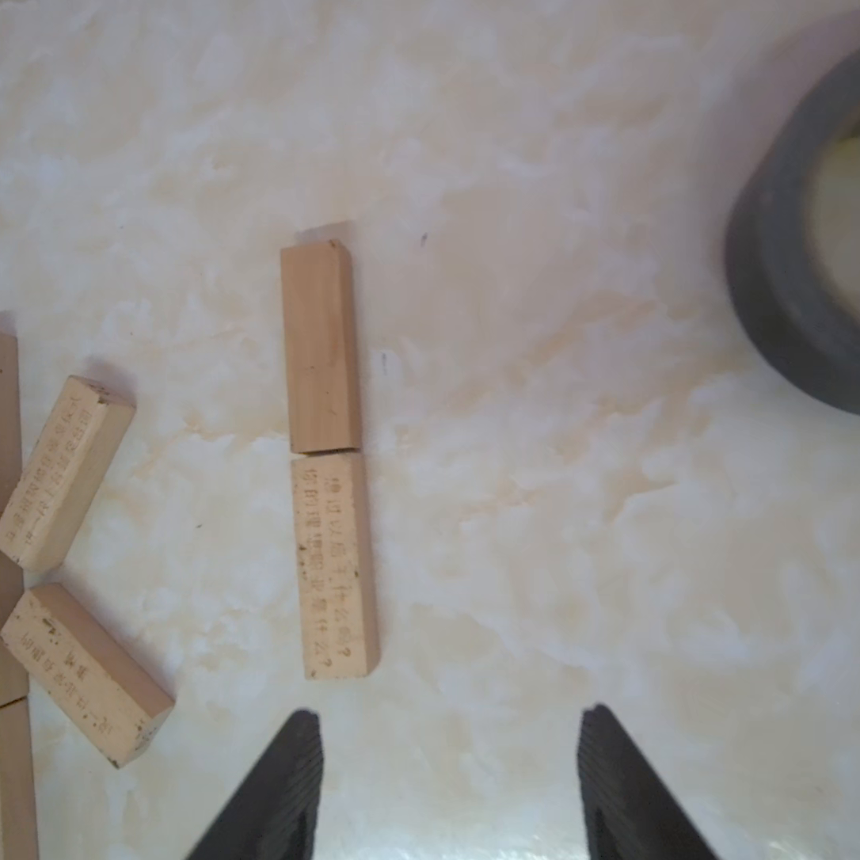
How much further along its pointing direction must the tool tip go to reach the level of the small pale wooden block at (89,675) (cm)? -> 8.6
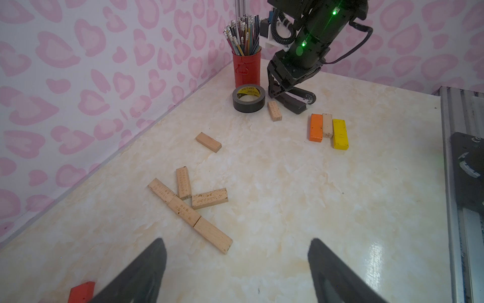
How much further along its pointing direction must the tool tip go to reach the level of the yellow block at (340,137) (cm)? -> 32.2
